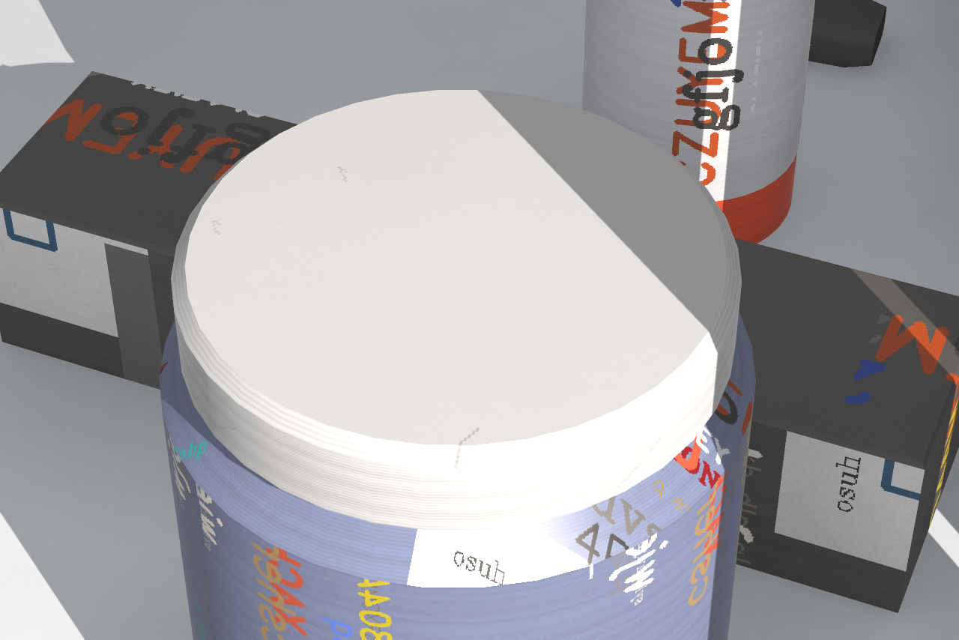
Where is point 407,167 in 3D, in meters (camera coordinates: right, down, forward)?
(-0.010, -0.021, 0.314)

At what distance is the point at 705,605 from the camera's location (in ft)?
1.031

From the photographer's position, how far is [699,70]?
438 mm

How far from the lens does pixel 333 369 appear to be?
0.284 m

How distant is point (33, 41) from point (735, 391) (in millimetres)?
271

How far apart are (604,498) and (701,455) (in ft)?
0.061

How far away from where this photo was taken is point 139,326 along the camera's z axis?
43.1 cm

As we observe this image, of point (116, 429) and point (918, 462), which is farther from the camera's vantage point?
point (116, 429)

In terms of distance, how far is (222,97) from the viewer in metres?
0.511

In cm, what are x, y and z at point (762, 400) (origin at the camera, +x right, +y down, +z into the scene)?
(4.8, 1.4, 38.5)

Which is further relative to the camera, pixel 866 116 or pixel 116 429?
pixel 866 116

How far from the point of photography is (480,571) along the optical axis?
0.284 metres

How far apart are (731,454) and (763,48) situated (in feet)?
0.509

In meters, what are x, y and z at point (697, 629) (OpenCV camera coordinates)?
(0.030, 0.043, 0.315)

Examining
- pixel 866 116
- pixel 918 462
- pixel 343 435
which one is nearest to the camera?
pixel 343 435

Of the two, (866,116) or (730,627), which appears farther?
(866,116)

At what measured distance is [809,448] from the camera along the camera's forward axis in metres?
0.382

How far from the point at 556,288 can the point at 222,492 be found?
5.1 centimetres

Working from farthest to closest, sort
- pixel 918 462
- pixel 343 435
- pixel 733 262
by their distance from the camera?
pixel 918 462, pixel 733 262, pixel 343 435

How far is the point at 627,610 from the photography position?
0.297 m

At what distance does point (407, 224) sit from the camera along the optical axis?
305 mm

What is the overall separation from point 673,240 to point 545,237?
0.017 meters

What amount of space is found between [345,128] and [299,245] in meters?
0.026
